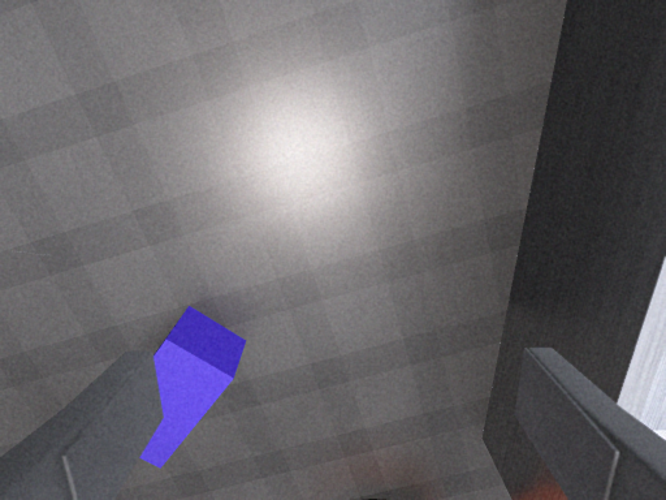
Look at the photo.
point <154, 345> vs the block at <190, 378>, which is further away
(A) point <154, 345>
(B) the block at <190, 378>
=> (A)
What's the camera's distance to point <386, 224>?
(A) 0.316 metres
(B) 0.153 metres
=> (B)
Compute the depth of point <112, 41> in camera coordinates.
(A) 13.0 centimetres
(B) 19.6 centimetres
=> (A)
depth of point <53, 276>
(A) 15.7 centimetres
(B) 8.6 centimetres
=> (A)
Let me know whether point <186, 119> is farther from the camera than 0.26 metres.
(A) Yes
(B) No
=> (B)
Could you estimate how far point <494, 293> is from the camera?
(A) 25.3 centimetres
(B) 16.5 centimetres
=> (B)
